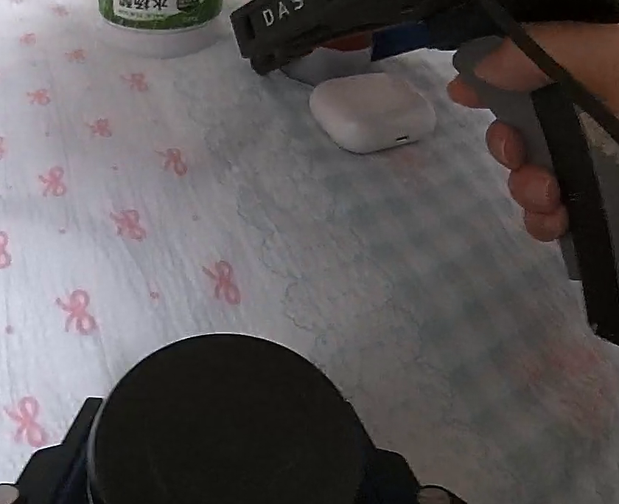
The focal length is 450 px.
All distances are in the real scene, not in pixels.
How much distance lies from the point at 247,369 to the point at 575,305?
18.4cm

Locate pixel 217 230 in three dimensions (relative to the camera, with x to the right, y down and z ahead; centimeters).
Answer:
(-3.4, -0.8, 16.4)

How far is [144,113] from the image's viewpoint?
0.193m

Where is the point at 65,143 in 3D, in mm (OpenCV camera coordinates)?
(-101, -49, 170)

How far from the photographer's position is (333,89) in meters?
0.214

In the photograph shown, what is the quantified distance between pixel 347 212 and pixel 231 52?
0.124 meters

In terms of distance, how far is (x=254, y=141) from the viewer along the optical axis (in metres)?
0.199

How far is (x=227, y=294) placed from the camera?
150 mm

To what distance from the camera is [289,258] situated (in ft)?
0.545

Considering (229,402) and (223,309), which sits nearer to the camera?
(229,402)

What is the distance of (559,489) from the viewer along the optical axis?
0.141 m

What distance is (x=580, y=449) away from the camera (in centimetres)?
15.4

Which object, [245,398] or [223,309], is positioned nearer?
[245,398]

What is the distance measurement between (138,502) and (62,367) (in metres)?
0.066

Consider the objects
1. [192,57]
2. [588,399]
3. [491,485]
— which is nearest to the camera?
[491,485]

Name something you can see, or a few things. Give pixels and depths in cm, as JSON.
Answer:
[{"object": "black-lidded jar", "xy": [227, 456], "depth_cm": 7.9}]

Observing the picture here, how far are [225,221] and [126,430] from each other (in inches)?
3.98

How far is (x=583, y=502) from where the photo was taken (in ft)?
0.460
